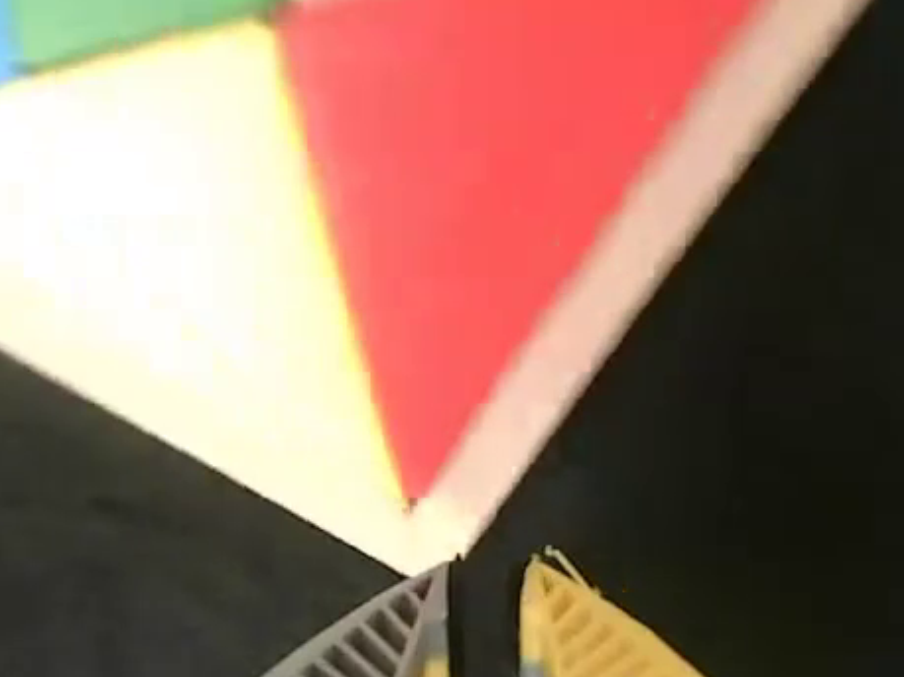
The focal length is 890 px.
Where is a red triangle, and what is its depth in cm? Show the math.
Position in the image: (491, 191)
Opposite edges: (281, 42), (586, 248)
Size in the image = √((586 − 281)² + (248 − 42)²) = 368 px
Real size ≈ 4.9 cm
Depth = focal length × real size ÷ size in the image = 890 × 4.9 ÷ 368 = 11.9 cm
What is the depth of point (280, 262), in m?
0.13
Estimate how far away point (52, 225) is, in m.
0.13
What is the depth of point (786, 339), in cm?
13.1
